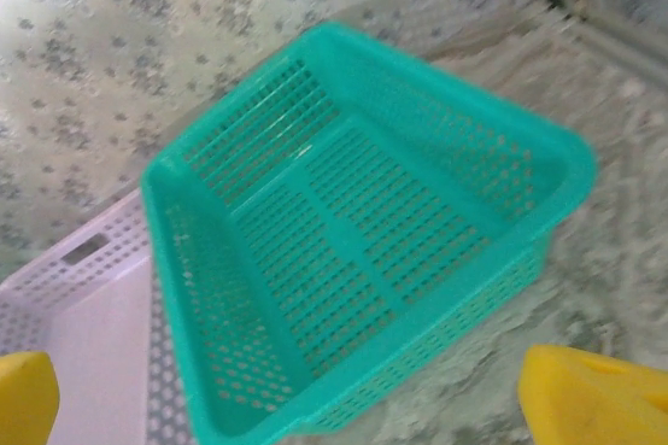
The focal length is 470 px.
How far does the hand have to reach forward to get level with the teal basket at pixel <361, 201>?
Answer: 0.329 meters
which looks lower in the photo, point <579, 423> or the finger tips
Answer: Point <579, 423>
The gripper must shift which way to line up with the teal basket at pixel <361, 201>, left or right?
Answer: Right
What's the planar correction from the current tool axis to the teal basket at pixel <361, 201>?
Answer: Right: 0.073 meters; down: 0.125 meters
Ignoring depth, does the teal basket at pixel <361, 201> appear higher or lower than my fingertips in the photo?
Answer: Higher
